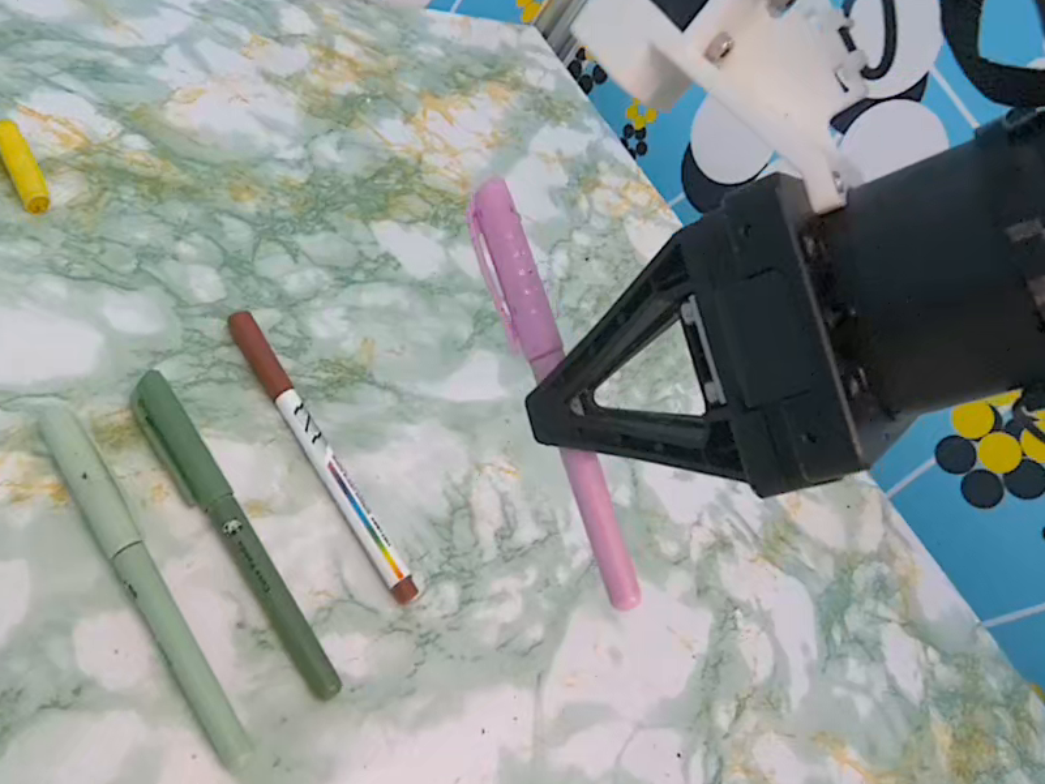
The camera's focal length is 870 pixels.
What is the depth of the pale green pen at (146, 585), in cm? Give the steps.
Physical size ≈ 13.7 cm
Endpoints: (47, 407), (245, 762)
Size in pixels = √((245 - 47)² + (762 - 407)²) = 406 px
Depth = focal length × physical size / size in pixels = 870 × 13.7 / 406 = 29.4 cm
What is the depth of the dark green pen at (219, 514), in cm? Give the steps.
Physical size ≈ 13.5 cm
Endpoints: (139, 380), (329, 697)
Size in pixels = √((329 - 139)² + (697 - 380)²) = 370 px
Depth = focal length × physical size / size in pixels = 870 × 13.5 / 370 = 31.7 cm
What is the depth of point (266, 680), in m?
0.32
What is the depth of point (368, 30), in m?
0.62
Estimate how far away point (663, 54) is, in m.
0.23
